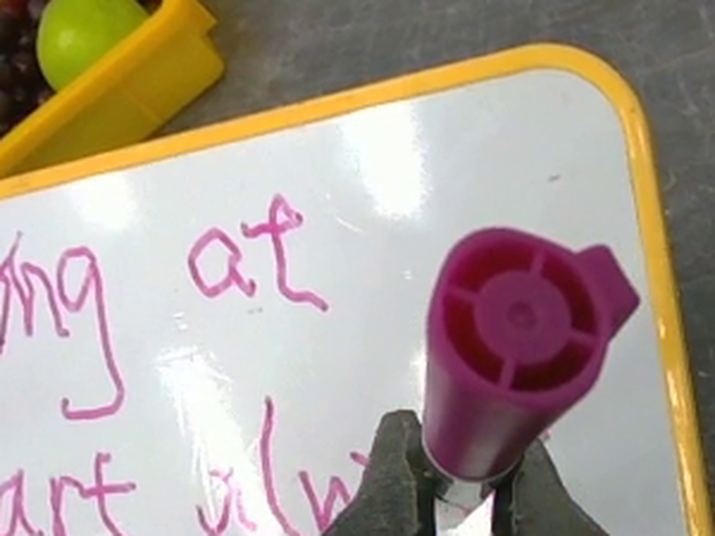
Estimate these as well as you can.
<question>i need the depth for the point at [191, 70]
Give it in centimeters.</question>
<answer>57.7 cm.</answer>
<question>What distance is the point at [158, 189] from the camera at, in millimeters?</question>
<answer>279 mm.</answer>
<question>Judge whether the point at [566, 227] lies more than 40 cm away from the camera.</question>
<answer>No.</answer>
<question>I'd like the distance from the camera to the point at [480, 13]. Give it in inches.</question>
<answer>19.8 in.</answer>
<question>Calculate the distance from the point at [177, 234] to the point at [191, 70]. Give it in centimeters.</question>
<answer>32.1 cm.</answer>
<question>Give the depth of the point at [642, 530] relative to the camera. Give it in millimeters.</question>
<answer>218 mm.</answer>
